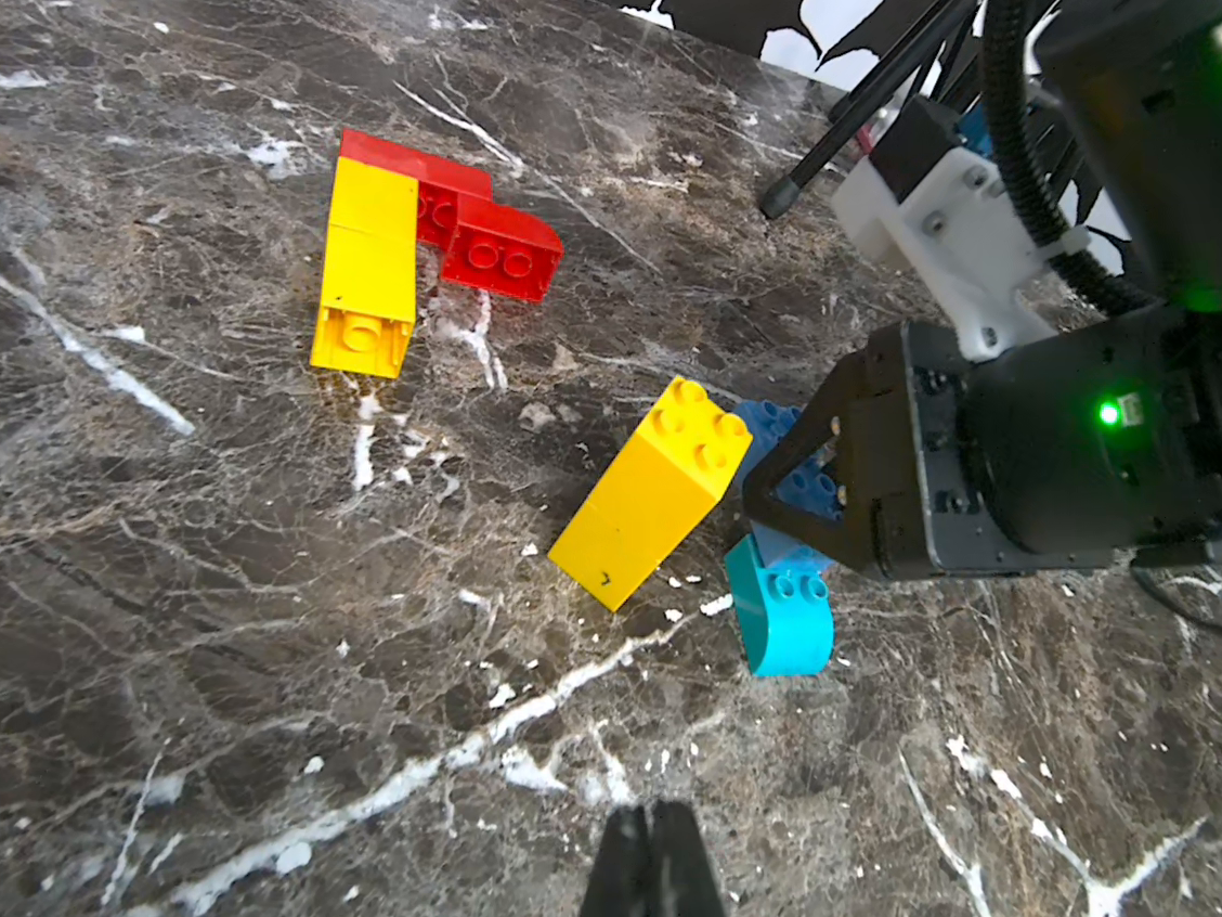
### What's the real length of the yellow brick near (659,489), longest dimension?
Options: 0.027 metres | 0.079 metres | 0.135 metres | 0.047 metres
0.079 metres

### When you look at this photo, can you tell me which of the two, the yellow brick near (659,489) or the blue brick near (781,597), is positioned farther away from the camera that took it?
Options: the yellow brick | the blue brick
the blue brick

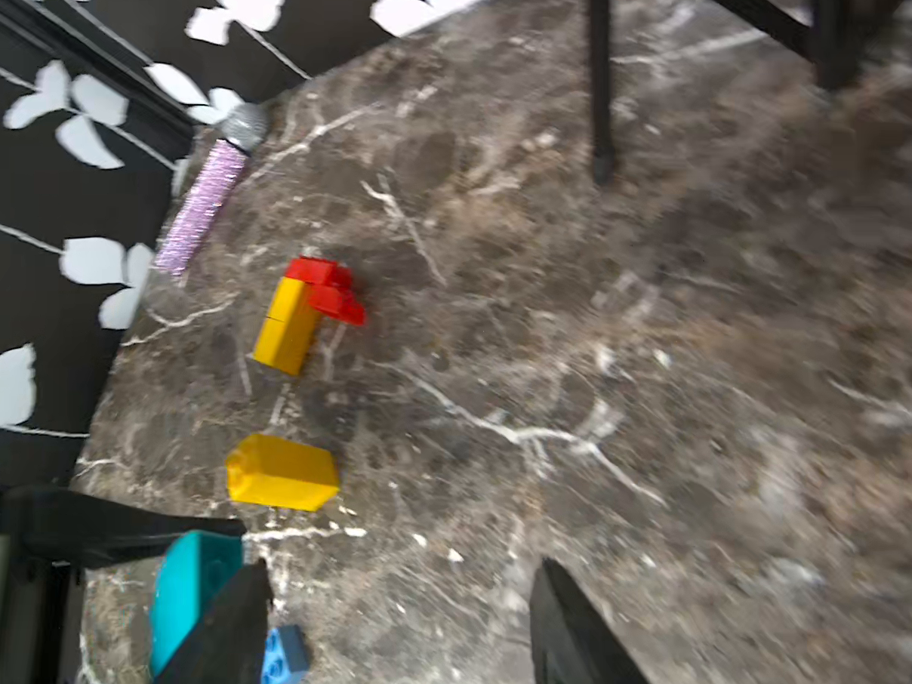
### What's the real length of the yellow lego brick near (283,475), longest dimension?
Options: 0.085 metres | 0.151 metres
0.085 metres

